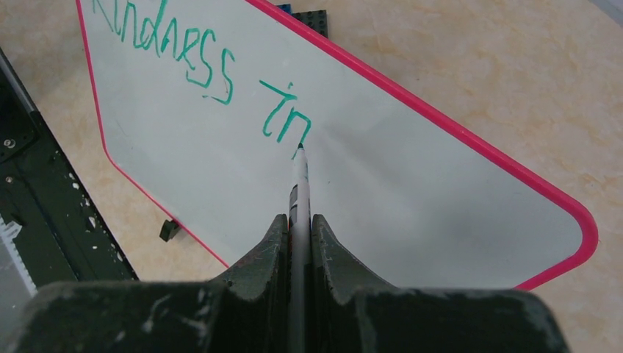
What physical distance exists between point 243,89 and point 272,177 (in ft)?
0.23

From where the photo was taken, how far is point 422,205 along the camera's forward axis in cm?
19.5

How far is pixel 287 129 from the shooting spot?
0.712ft

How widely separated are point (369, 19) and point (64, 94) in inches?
18.67

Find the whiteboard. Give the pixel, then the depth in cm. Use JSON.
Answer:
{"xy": [411, 191], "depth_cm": 19.4}

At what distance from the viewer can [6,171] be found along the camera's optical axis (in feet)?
1.51

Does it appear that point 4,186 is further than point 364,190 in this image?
Yes

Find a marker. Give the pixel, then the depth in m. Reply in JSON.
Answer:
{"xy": [300, 184], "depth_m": 0.167}

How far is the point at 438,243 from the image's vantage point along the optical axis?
201 mm

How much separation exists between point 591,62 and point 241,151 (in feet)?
1.52

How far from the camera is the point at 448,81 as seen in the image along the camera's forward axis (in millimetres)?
421

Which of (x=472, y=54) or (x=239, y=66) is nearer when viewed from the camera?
(x=239, y=66)

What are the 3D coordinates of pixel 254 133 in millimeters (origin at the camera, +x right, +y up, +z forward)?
(-42, 33, 234)

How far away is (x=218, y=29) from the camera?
20.1cm

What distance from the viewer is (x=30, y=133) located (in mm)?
468

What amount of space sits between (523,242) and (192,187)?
266mm

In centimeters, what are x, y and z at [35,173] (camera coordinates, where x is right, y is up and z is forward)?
(-40.4, 0.7, 45.9)

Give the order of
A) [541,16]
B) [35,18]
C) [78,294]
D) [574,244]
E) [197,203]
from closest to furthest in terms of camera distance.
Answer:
[78,294]
[574,244]
[197,203]
[541,16]
[35,18]

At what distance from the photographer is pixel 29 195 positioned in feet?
1.48
